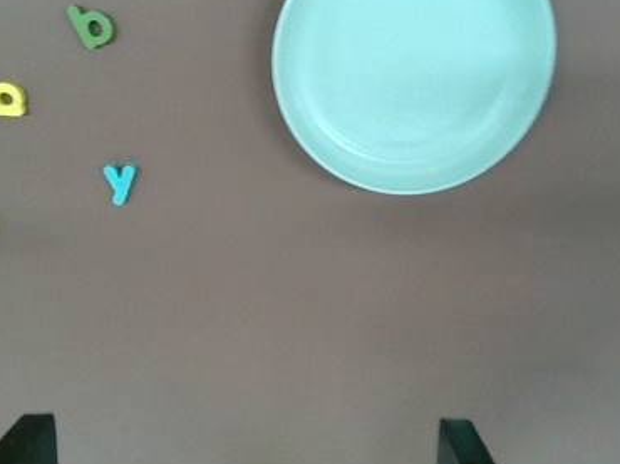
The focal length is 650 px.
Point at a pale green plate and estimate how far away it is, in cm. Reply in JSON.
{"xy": [414, 51], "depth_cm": 47.6}
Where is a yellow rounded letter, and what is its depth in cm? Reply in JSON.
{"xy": [9, 99], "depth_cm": 48.8}
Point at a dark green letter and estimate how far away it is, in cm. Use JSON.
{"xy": [91, 25], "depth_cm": 46.8}
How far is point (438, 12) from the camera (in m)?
0.47
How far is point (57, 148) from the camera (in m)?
0.50
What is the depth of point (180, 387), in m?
0.59
